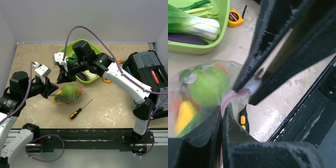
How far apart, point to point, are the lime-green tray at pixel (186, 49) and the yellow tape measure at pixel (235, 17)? around 21.9 centimetres
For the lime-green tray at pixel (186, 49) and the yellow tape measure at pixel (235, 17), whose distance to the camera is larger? the yellow tape measure
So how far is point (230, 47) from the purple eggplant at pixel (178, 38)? around 16.3 centimetres
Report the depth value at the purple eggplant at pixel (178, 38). around 38.4 centimetres
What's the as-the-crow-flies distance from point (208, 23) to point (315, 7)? around 39.8 centimetres
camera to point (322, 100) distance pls around 53.2 centimetres
